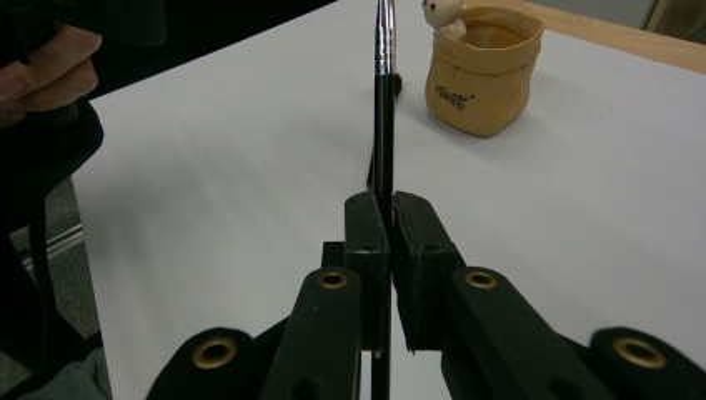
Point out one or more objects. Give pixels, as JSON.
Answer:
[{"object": "silver band", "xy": [383, 47]}]

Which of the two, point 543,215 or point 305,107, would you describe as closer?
point 543,215

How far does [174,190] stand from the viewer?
312mm

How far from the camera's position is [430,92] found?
31.0cm

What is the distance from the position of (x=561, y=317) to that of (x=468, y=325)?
169 mm

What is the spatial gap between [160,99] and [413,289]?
1.466ft

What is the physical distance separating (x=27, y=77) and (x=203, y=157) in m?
0.18

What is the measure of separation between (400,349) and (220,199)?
0.612 ft

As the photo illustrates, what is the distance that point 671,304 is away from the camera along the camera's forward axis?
192 mm

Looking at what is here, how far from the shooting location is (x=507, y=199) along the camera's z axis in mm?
255

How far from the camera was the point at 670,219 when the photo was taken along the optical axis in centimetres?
22.6

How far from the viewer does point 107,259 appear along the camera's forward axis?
0.887 ft

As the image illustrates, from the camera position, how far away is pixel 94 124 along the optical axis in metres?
0.21

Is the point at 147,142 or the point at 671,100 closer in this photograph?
the point at 671,100

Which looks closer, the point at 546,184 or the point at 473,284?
the point at 473,284

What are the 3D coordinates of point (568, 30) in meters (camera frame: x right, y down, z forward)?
(0.262, -0.204, 0.435)

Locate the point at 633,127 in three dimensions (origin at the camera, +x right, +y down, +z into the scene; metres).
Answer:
(0.223, -0.057, 0.284)

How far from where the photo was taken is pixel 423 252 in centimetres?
7.5
